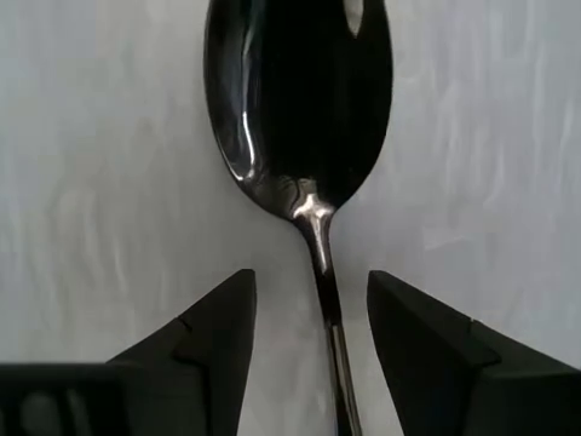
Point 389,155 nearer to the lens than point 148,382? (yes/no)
No.

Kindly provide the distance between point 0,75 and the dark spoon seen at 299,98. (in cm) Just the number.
7.0

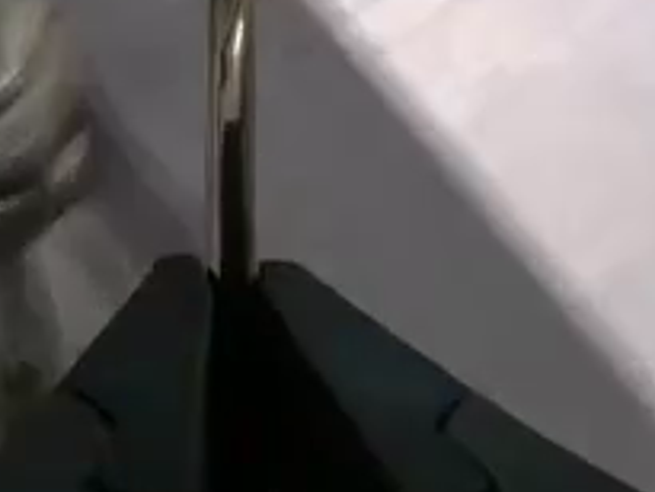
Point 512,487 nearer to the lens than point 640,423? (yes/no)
Yes.

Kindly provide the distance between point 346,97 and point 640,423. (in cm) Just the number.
11.3

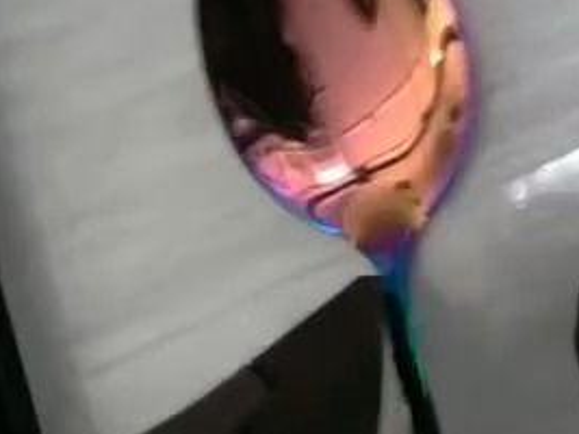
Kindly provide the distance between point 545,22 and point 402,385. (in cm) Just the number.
5.8

